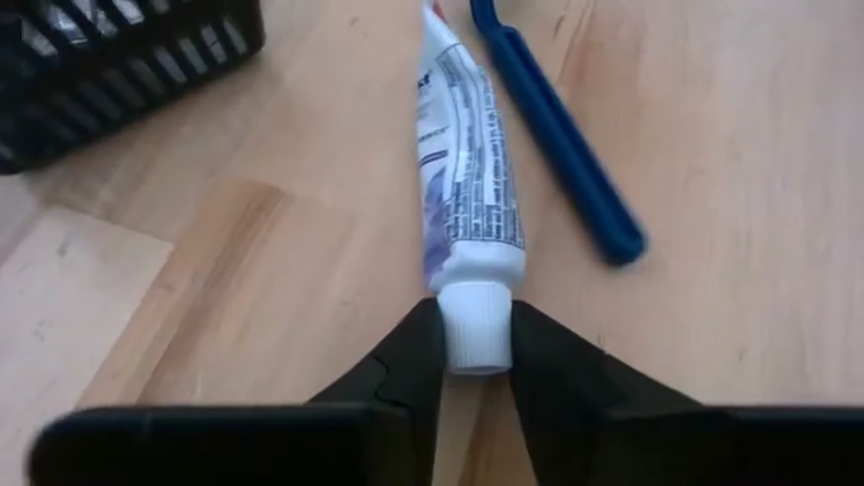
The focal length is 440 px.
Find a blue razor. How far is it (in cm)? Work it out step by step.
Location: (556, 128)
Opposite edges: (535, 141), (573, 118)
Span in the image = √((573 − 535)² + (141 − 118)²) = 44 px
True span ≈ 1.3 cm
Distance = focal length × true span / span in the image = 440 × 1.3 / 44 = 13.0 cm
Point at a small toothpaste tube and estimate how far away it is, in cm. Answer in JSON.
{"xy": [463, 189], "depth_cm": 10.2}
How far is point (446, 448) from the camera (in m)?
0.102
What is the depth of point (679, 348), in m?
0.110
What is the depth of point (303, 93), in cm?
14.3
